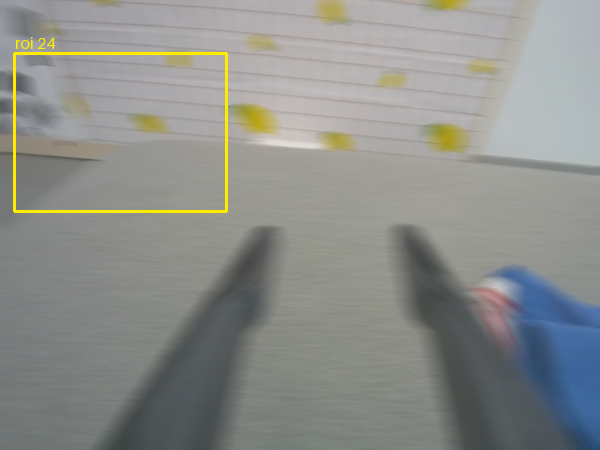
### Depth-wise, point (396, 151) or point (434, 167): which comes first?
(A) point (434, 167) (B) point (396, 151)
(A)

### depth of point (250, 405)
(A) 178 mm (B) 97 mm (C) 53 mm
(A)

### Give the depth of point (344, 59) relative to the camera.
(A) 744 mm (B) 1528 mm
(A)

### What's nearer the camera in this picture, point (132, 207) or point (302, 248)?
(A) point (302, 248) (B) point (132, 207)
(A)

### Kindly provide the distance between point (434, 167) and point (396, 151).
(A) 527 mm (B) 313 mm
(A)

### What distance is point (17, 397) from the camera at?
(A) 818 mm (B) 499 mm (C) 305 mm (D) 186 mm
(D)

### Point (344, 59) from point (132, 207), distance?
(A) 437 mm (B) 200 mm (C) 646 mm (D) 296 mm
(C)

